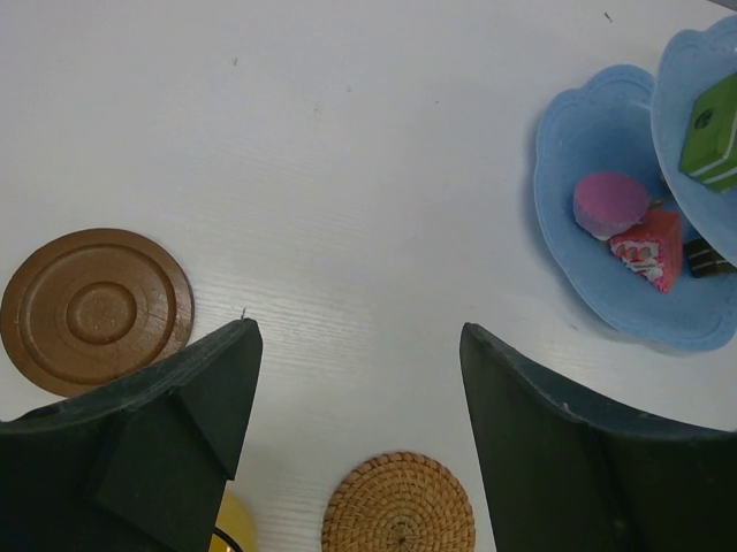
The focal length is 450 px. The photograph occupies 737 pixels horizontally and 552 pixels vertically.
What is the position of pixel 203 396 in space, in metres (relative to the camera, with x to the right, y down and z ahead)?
(-0.038, 0.026, 0.100)

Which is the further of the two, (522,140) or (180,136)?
(522,140)

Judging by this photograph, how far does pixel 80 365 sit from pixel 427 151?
0.959ft

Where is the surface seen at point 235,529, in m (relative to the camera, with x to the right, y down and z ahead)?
(-0.079, 0.142, 0.255)

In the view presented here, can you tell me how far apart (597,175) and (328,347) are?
0.857 feet

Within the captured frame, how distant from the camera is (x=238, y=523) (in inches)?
10.42

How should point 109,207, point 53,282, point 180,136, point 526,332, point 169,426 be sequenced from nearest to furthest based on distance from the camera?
point 169,426 < point 53,282 < point 109,207 < point 180,136 < point 526,332

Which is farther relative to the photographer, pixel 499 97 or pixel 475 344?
pixel 499 97

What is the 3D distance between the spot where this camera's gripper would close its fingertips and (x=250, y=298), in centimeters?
18.4

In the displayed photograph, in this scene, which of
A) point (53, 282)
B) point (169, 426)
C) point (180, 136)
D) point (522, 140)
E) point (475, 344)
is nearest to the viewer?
point (169, 426)

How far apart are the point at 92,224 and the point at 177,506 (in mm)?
273

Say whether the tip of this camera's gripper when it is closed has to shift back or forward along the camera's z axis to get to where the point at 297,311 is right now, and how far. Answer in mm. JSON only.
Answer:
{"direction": "forward", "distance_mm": 171}

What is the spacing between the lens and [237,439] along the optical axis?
0.125 metres

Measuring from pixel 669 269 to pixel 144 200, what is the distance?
41.6 centimetres

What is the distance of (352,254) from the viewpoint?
1.109 ft

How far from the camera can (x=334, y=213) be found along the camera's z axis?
0.342 metres

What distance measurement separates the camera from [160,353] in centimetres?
28.8

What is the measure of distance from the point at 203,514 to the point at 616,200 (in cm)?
36.6

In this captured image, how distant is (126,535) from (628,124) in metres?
0.483

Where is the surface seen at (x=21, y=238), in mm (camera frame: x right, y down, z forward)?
(-228, -27, 288)

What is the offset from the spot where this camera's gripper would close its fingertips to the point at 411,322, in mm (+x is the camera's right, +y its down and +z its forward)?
(33, 15, 188)

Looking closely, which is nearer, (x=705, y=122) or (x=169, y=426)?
(x=169, y=426)

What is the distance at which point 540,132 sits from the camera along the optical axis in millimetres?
386

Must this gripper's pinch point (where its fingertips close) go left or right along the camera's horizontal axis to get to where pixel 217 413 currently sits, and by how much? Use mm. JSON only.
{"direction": "left", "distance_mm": 33}

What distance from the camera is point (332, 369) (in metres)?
0.317

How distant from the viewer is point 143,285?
29.3 cm

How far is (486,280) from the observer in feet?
1.179
